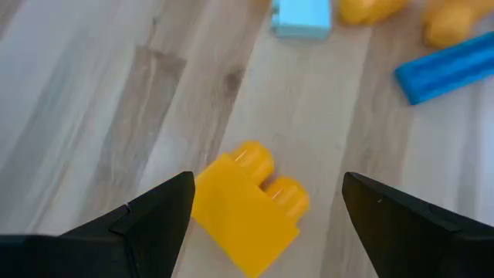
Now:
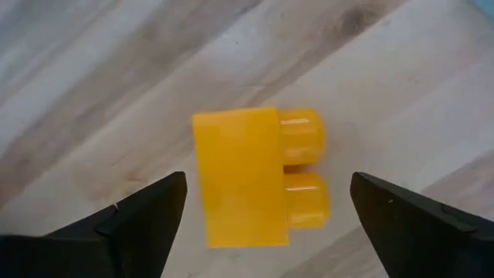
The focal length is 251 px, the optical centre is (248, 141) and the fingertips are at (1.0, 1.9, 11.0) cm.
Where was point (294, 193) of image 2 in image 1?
[278, 197]
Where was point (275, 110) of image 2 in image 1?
[226, 155]
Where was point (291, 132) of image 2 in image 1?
[246, 162]
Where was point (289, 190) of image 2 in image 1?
[273, 198]
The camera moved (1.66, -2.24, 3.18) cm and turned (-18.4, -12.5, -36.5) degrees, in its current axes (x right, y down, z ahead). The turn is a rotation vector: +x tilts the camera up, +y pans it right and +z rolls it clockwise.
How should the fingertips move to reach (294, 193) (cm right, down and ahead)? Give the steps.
In image 1: (278, 197)
Lens distortion: small
Corrected for the turn = (278, 197) rotated by (18.4, 12.5, 36.5) degrees = (316, 145)
Disparity in y = 145 − 193 = -48 px
Pixels from centre = 145 − 141 = 4 px
Depth = (focal length × move down − pixels from centre × move ahead) ÷ disparity = (251 × (-2.24) − 4 × 3.18) ÷ (-48) = (-562.24 − 12.72) ÷ (-48) = -574.96 ÷ (-48) = 12.0 cm
Right of the camera = (x − centre x) × depth ÷ focal length = (294 − 248) × 12.0 ÷ 251 = 2.2 cm
Down from the camera = (y − centre y) × depth ÷ focal length = (193 − 141) × 12.0 ÷ 251 = 2.5 cm
From the fingertips = (right, down, depth) − fingertips = (2.2, 2.5, 12.0) − (1.0, 1.9, 11.0) = (1.2, 0.6, 1.0) cm
Between the fingers? maybe
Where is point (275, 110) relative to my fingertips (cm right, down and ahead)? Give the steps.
In image 1: (226, 155)
Lens distortion: small
Corrected for the turn = (226, 155) rotated by (18.4, 12.5, 36.5) degrees = (300, 79)
Disparity in y = 79 − 110 = -31 px
Pixels from centre = 79 − 141 = -62 px
Depth = (focal length × move down − pixels from centre × move ahead) ÷ disparity = (251 × (-2.24) − (-62) × 3.18) ÷ (-31) = (-562.24 − (-197.16)) ÷ (-31) = -365.08 ÷ (-31) = 11.8 cm
Right of the camera = (x − centre x) × depth ÷ focal length = (275 − 248) × 11.8 ÷ 251 = 1.3 cm
Down from the camera = (y − centre y) × depth ÷ focal length = (110 − 141) × 11.8 ÷ 251 = -1.5 cm
From the fingertips = (right, down, depth) − fingertips = (1.3, -1.5, 11.8) − (1.0, 1.9, 11.0) = (0.3, -3.4, 0.8) cm
Between the fingers? no
